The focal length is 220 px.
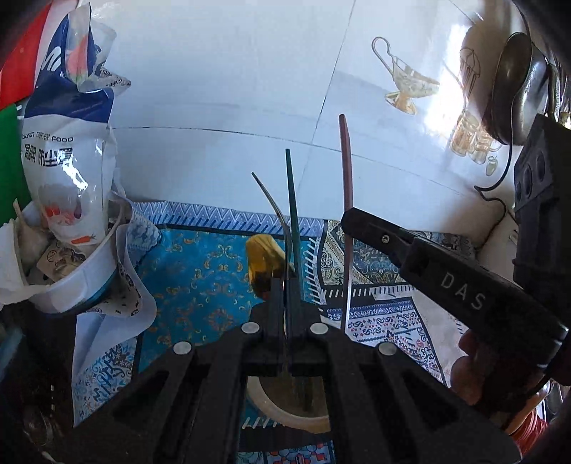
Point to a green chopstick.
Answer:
[291, 200]

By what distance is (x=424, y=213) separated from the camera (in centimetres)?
34.2

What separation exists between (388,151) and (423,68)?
131 millimetres

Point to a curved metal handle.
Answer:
(271, 203)

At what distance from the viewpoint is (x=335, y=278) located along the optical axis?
324 mm

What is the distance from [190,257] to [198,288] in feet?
0.16

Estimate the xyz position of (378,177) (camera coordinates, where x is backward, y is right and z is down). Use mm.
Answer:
(-283, 130, -74)

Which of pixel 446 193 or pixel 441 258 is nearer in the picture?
pixel 441 258

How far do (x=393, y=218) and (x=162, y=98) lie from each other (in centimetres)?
37.4

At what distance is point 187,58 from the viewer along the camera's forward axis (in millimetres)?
155

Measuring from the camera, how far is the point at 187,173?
0.24 meters

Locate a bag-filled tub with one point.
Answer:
(86,279)

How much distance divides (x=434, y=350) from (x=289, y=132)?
1.234ft

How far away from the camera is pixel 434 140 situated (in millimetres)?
247

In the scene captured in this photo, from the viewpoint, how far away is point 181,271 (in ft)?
0.87

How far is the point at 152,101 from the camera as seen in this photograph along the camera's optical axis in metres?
0.18

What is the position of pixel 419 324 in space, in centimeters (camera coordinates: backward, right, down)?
(-28.3, 21.7, 15.3)

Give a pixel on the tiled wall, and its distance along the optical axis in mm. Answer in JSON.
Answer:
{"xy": [220, 71], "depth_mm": 173}

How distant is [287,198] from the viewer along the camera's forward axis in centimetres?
28.9

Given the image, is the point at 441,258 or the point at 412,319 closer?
the point at 441,258
